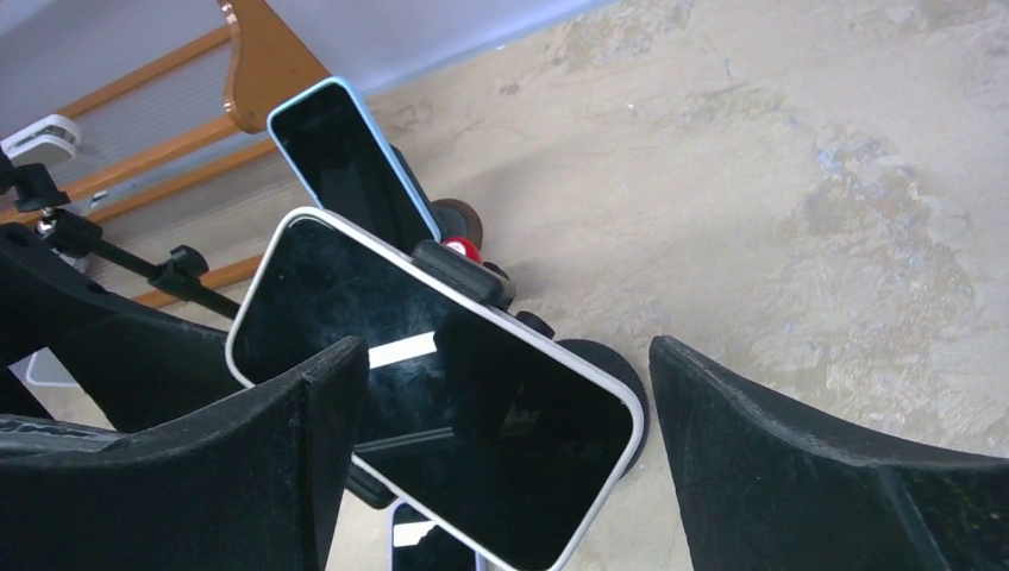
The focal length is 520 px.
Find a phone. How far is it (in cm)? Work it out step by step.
Pixel: (499, 433)
Edges: (249, 288), (603, 500)
Apparent span = √((603 - 249)² + (500 - 288)²) = 413 px
True span ≈ 15.0 cm
Depth = focal length × true span / apparent span = 520 × 15.0 / 413 = 18.9 cm
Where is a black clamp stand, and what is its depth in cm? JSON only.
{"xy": [71, 234], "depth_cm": 33.8}
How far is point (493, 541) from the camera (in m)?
0.17
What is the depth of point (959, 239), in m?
0.34
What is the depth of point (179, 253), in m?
0.39
